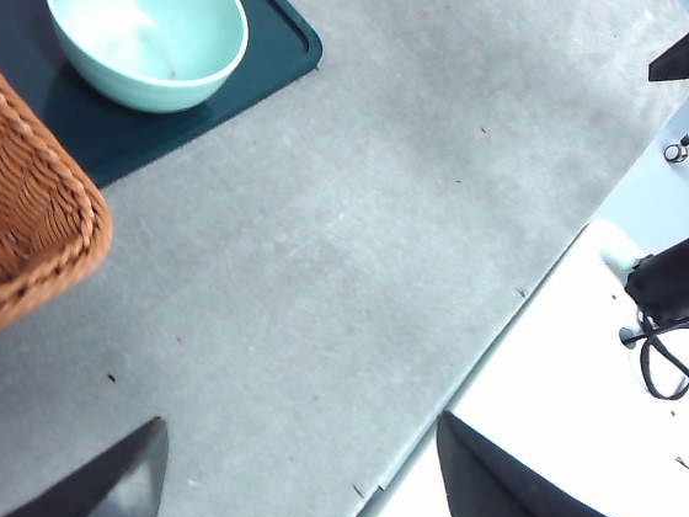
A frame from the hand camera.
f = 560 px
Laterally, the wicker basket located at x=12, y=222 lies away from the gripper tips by 159 mm left.
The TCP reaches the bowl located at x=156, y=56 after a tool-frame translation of 106 mm left, 92 mm up and 329 mm forward.
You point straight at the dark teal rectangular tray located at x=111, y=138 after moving 125 mm left and 40 mm up.
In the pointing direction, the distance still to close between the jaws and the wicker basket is 193 mm.
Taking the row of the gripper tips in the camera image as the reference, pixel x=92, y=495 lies below it.
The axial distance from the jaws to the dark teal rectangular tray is 268 mm.
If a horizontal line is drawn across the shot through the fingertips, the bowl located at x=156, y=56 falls above it.
